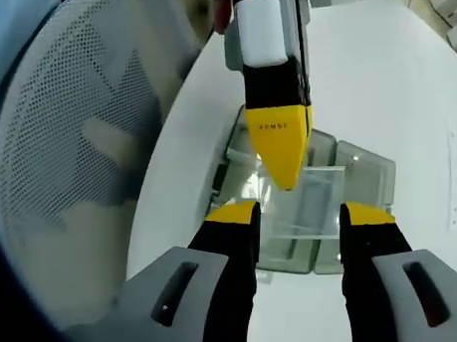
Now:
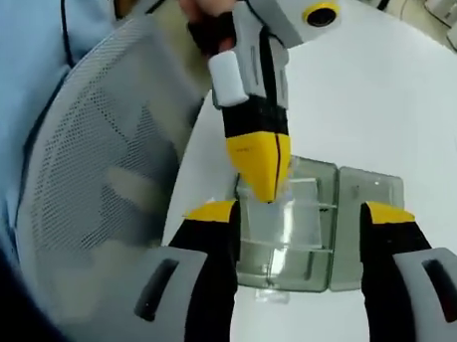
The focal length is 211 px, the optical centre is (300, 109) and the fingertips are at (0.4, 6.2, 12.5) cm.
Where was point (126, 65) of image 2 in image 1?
[123, 2]
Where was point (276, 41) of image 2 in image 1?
out of view
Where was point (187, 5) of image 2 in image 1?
out of view
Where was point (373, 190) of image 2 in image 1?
[367, 171]
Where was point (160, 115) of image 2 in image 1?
[149, 63]
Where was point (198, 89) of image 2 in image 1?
[195, 40]
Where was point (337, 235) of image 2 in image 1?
[327, 213]
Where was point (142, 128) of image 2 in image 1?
[129, 75]
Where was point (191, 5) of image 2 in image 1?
out of view
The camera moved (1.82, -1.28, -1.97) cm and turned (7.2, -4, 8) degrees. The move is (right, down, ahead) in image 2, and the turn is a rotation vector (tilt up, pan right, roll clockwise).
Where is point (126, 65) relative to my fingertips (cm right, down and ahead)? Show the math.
Same point in image 1: (123, 2)
Lens distortion: too large to triangulate
Depth: about 17.0 cm
Right of the camera: about -19.1 cm
Down from the camera: about -4.9 cm
Offset = (right, down, depth) - fingertips = (-19.1, -4.9, 17.0) - (0.4, 6.2, 12.5) = (-19.5, -11.1, 4.5) cm
Would the fingertips close on that exact spot? no
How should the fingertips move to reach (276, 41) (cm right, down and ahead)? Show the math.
Same point in image 1: out of view, so can't triangulate
Depth: about 17.1 cm
Right of the camera: about -2.0 cm
Down from the camera: about -5.8 cm
Offset = (right, down, depth) - fingertips = (-2.0, -5.8, 17.1) - (0.4, 6.2, 12.5) = (-2.4, -12.0, 4.6) cm
Would the fingertips close on that exact spot? no
